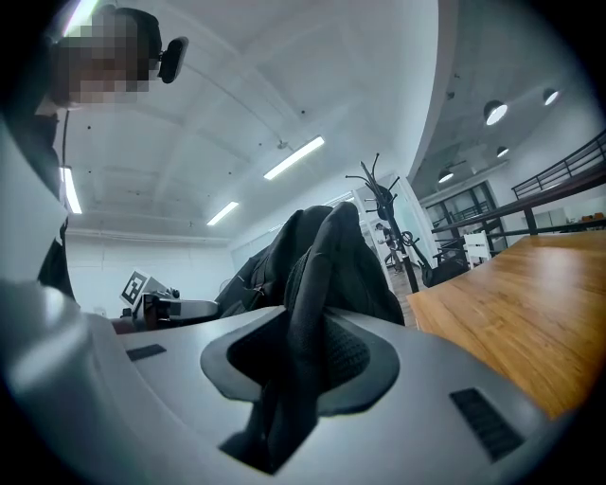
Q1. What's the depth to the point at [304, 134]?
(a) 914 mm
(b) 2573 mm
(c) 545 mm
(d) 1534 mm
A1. b

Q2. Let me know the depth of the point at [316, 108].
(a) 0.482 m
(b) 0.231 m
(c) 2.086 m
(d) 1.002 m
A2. c

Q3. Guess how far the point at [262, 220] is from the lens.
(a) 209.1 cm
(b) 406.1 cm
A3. b

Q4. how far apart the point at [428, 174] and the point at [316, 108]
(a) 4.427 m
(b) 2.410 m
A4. a

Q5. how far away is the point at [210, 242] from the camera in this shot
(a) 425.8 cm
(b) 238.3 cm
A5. a

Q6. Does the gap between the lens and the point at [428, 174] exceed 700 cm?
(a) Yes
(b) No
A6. b

